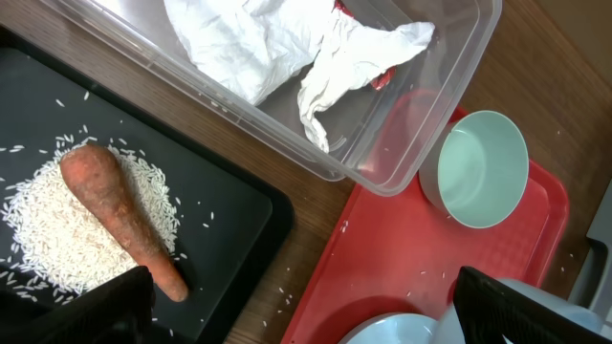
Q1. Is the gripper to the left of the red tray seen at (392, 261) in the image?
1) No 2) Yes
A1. 2) Yes

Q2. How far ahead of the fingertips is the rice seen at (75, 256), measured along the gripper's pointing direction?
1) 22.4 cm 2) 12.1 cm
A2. 2) 12.1 cm

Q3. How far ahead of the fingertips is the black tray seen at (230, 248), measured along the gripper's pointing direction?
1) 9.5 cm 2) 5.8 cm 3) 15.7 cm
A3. 3) 15.7 cm

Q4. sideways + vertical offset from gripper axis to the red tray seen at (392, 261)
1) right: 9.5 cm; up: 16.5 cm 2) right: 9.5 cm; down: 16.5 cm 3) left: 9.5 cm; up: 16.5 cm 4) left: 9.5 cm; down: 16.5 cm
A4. 2) right: 9.5 cm; down: 16.5 cm

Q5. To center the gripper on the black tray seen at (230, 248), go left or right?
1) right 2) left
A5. 2) left

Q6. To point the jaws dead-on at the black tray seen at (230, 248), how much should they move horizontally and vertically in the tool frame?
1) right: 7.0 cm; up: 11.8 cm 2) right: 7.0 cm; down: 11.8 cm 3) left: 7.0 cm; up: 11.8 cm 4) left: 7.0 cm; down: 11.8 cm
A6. 4) left: 7.0 cm; down: 11.8 cm

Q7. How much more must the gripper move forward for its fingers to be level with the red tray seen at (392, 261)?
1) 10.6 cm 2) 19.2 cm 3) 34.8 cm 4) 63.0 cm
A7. 2) 19.2 cm

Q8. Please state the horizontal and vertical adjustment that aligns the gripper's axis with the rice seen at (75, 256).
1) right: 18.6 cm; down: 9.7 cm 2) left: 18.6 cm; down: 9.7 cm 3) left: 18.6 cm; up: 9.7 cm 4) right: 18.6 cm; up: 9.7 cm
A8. 2) left: 18.6 cm; down: 9.7 cm

